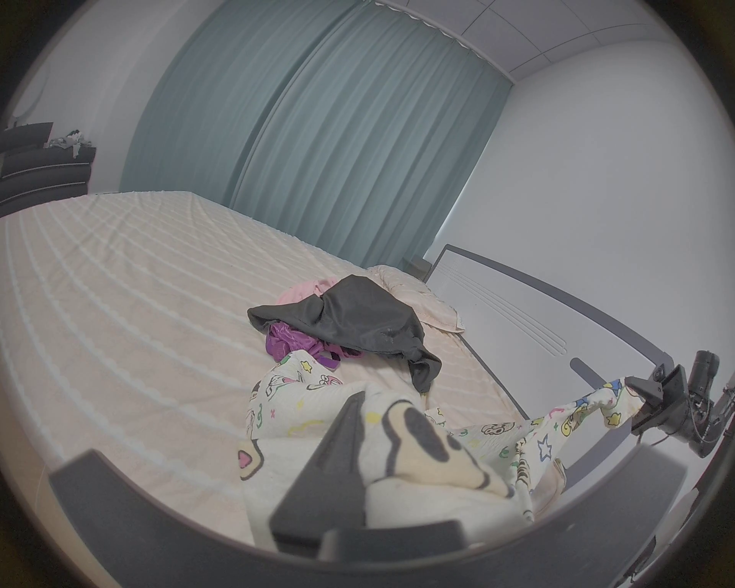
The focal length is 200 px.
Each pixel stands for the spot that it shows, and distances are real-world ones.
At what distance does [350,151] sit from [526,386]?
70.19 inches

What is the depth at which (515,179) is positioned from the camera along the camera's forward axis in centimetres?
97.5

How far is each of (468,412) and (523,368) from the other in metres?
0.336

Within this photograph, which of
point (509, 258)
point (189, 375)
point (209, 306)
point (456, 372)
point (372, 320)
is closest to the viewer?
point (189, 375)

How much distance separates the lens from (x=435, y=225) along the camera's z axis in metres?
1.702

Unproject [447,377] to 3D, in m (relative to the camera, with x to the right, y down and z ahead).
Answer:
(0.262, 0.270, 0.584)

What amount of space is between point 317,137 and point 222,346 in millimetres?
1632

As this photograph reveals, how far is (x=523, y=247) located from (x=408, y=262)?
1.025 metres

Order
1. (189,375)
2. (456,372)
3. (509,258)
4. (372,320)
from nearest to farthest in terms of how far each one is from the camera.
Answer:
1. (189,375)
2. (372,320)
3. (456,372)
4. (509,258)

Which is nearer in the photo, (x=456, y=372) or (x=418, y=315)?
(x=456, y=372)

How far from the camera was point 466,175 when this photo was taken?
1.518m

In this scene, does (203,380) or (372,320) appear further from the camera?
(372,320)

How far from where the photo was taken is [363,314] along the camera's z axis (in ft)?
1.660

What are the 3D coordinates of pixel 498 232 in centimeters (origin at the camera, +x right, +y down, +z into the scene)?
(77.4, -35.7, 100.3)

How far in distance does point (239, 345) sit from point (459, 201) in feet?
6.082

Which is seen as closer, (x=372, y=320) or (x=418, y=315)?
(x=372, y=320)

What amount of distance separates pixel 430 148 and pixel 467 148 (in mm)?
373

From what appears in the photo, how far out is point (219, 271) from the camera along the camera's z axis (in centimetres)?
48.2

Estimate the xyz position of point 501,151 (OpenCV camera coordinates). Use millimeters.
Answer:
(1074, -1135, 1168)

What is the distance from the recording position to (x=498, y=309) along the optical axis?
2.660 feet

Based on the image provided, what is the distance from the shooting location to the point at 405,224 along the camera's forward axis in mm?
1695

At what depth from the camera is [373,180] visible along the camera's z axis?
4.735 ft

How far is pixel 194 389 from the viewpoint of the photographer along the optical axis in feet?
0.672
